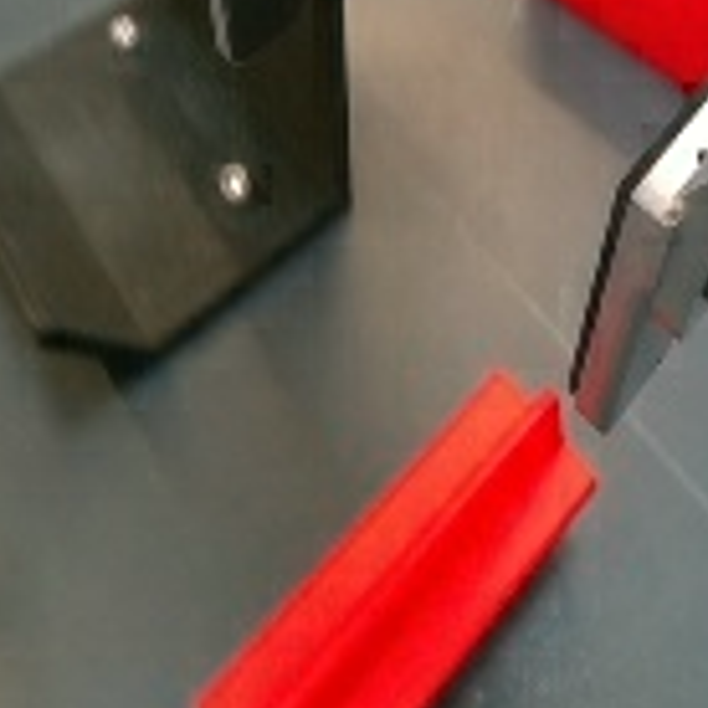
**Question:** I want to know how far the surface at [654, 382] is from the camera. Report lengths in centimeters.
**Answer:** The distance between the lens and the surface at [654, 382] is 23.7cm.

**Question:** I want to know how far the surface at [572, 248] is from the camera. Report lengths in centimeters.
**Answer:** The distance between the lens and the surface at [572, 248] is 26.1cm.

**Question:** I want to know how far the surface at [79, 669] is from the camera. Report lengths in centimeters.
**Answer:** The distance between the lens and the surface at [79, 669] is 20.7cm.

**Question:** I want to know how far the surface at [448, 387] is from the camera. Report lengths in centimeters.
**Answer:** The distance between the lens and the surface at [448, 387] is 24.0cm.

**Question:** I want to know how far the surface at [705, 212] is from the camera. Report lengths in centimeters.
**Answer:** The distance between the lens and the surface at [705, 212] is 10.0cm.

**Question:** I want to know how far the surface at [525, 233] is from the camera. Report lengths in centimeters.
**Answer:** The distance between the lens and the surface at [525, 233] is 26.5cm.

